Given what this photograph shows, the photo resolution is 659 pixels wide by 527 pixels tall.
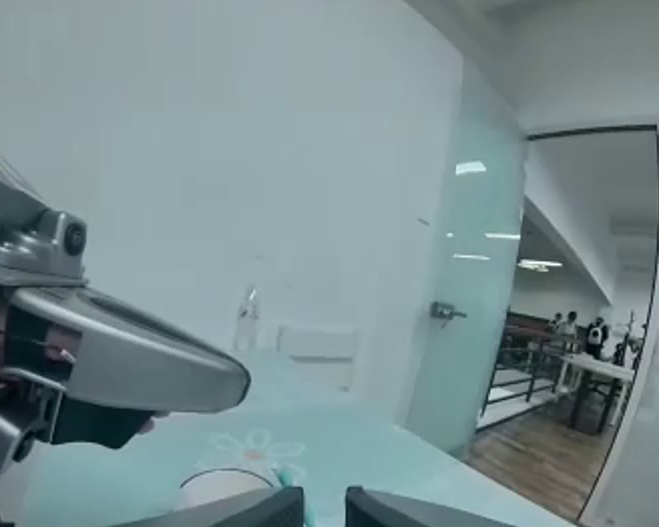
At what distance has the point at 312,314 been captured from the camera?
1099mm

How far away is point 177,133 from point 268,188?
32.3 cm

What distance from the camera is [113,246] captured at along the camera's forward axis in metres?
0.757

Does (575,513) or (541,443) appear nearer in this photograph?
(575,513)

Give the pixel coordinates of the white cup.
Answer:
[220, 483]

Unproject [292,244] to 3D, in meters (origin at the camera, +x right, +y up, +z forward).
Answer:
(-0.127, 0.067, 1.051)

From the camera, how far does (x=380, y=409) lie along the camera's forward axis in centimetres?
130.6

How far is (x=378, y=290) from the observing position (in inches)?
49.69

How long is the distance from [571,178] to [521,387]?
2.572 meters

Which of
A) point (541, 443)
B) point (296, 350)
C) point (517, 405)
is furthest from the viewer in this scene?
point (517, 405)

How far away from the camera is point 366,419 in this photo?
1.808 ft

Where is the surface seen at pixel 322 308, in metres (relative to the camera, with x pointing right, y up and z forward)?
(-0.026, -0.166, 1.118)

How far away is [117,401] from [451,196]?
62.55 inches

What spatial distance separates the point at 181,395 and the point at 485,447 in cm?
262.8

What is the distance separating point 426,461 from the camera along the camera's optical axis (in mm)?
418

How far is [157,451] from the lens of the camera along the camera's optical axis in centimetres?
33.7

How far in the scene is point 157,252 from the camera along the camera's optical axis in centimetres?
82.3

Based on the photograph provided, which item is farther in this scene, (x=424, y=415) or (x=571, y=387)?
(x=571, y=387)
